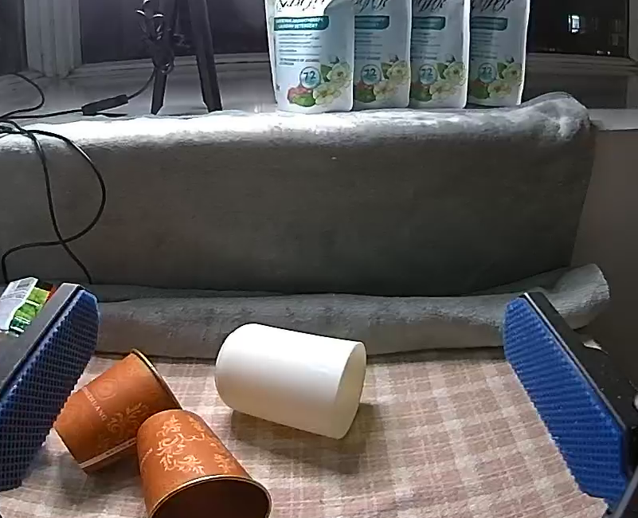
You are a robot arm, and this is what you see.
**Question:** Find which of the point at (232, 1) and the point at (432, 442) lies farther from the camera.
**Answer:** The point at (232, 1)

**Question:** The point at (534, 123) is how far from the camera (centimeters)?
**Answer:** 41.3 centimeters

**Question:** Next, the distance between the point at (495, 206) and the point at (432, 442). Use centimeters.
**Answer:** 22.1 centimeters

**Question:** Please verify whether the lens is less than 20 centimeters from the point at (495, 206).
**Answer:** Nope

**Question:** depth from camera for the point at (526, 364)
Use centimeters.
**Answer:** 10.4 centimeters

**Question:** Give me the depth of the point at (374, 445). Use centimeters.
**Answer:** 34.8 centimeters

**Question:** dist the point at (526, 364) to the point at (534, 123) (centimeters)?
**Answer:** 37.5 centimeters

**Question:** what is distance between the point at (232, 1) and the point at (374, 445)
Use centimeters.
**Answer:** 106.9 centimeters

